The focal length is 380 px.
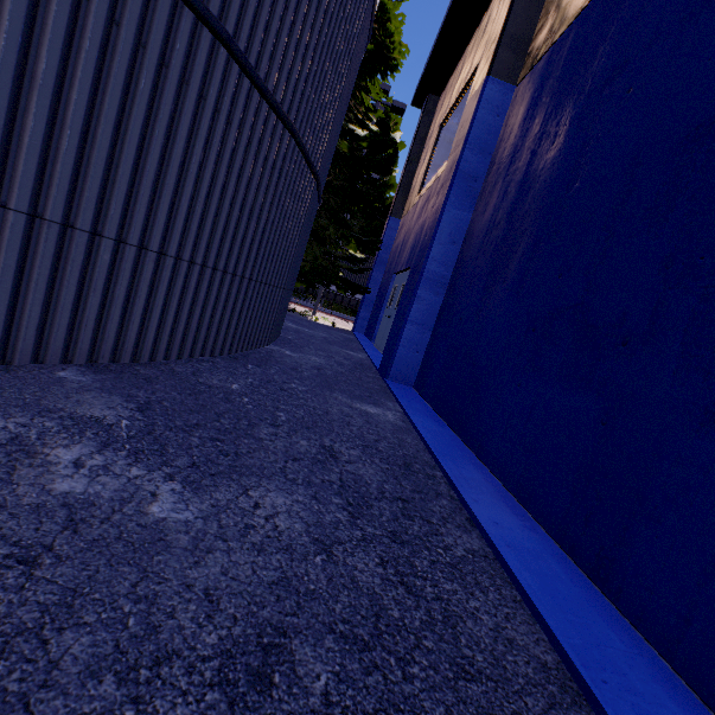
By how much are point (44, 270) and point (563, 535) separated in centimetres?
369

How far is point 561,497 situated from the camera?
7.93 ft

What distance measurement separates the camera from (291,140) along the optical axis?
14.6 feet

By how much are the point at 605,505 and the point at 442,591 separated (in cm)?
109

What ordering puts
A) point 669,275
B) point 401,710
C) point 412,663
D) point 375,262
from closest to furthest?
point 401,710 < point 412,663 < point 669,275 < point 375,262

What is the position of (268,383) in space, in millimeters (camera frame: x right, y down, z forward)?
(-945, 275, 4036)

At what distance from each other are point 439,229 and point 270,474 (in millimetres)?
5151

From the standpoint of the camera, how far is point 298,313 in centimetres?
1692

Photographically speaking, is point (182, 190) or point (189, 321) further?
point (189, 321)

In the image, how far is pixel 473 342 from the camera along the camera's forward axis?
4.52m

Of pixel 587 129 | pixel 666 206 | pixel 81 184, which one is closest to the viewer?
pixel 666 206

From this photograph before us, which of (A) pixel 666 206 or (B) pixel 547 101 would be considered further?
(B) pixel 547 101

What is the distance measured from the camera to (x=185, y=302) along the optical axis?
12.0ft

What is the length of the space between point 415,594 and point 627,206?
2791mm

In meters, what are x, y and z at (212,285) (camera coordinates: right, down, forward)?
(-1.52, -0.76, 3.98)

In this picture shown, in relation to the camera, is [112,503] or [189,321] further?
[189,321]

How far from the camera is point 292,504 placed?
1943 millimetres

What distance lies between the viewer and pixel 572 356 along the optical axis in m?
2.71

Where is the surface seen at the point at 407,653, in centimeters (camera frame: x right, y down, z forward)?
(17, 100, 129)

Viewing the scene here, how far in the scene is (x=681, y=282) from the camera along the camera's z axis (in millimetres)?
2028

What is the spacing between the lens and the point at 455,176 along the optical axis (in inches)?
237

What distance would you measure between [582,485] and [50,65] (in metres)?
3.96

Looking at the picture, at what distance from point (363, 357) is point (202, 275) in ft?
17.7
